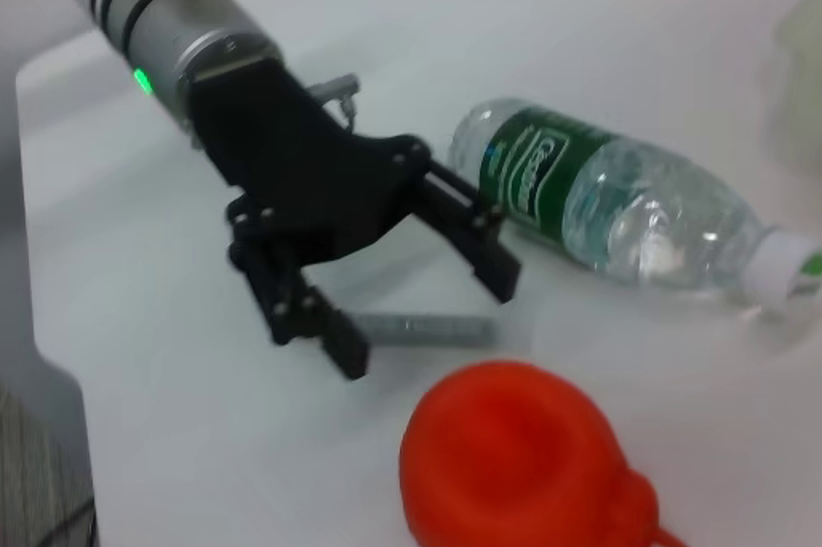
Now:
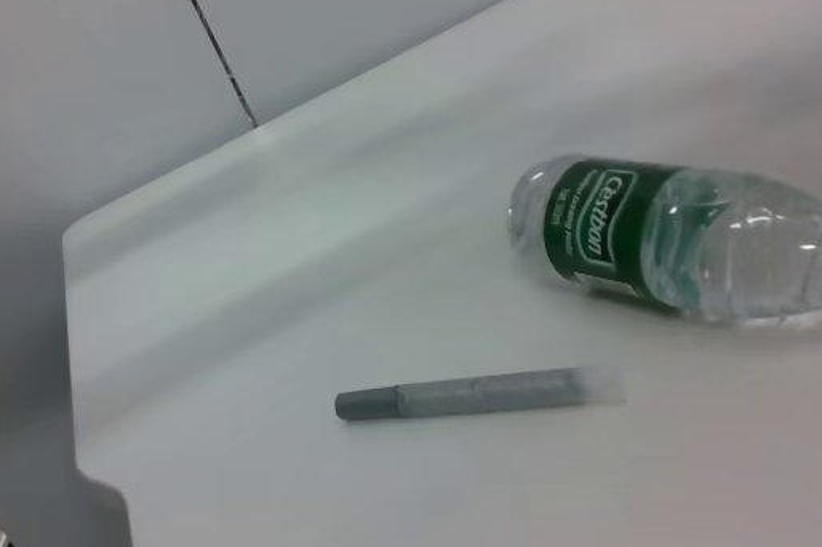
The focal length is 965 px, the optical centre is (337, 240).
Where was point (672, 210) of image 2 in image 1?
[599, 178]
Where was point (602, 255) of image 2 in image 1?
[528, 212]
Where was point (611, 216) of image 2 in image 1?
[540, 180]
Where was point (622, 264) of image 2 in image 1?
[545, 224]
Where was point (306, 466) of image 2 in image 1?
[245, 378]
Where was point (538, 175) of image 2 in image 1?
[483, 115]
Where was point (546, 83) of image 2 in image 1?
out of view
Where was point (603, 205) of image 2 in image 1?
[534, 167]
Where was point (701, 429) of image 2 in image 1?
[592, 390]
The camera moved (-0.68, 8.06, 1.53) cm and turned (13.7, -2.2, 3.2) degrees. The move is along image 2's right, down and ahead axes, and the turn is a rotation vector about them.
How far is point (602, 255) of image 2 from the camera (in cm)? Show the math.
Same point in image 1: (528, 212)
Lens distortion: small
Without the rotation = (528, 212) rotated by (-13.7, 2.2, -3.2) degrees = (576, 434)
Shift in y = 434 - 255 = 179 px
Pixels from centre = 434 - 240 = 194 px
Depth = (focal length × move down - pixels from centre × move ahead) / shift = (965 × 8.06 - 194 × 1.53) / 179 = (7777.9 - 296.82) / 179 = 7481.08 / 179 = 41.8 cm
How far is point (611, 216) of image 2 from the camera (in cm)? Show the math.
Same point in image 1: (540, 180)
Lens distortion: small
Without the rotation = (540, 180) rotated by (-13.7, 2.2, -3.2) degrees = (585, 400)
Shift in y = 400 - 216 = 184 px
Pixels from centre = 400 - 240 = 160 px
Depth = (focal length × move down - pixels from centre × move ahead) / shift = (965 × 8.06 - 160 × 1.53) / 184 = (7777.9 - 244.8) / 184 = 7533.1 / 184 = 40.9 cm
